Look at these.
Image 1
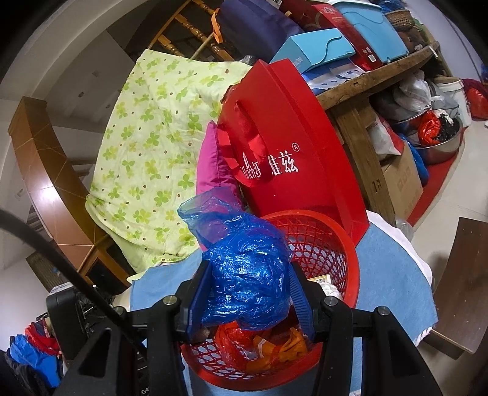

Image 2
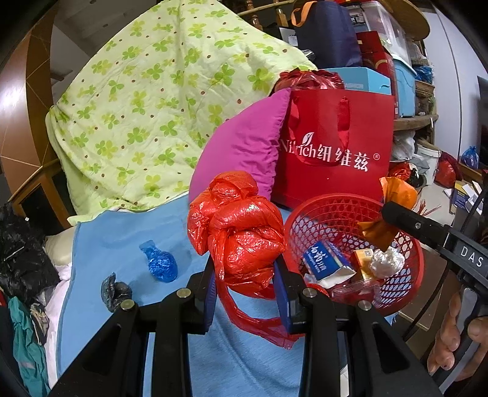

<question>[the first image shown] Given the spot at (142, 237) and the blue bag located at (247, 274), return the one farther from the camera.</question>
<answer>Looks like the spot at (142, 237).</answer>
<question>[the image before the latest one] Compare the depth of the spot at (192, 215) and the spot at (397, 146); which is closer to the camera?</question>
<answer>The spot at (192, 215), it seems.</answer>
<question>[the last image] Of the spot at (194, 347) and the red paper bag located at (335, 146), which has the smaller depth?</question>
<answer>The spot at (194, 347) is in front.</answer>
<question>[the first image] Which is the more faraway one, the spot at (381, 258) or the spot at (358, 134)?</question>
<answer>I'd go with the spot at (358, 134).</answer>
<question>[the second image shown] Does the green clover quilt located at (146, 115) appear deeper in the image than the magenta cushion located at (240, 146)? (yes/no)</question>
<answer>yes</answer>
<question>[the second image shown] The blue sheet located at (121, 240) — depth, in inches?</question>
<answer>That's 23 in.</answer>
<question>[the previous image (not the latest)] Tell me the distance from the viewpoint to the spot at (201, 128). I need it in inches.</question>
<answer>Approximately 30 in.</answer>
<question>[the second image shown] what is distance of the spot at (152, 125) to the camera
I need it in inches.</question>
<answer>The depth is 36 in.</answer>
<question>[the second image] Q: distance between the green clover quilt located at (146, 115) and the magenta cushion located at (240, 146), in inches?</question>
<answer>It comes to 31 in.</answer>
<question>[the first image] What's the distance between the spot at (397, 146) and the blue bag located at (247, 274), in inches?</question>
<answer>The distance is about 32 in.</answer>
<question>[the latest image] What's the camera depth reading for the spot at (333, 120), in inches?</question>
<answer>13 in.</answer>
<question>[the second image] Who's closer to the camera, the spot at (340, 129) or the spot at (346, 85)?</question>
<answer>the spot at (340, 129)</answer>
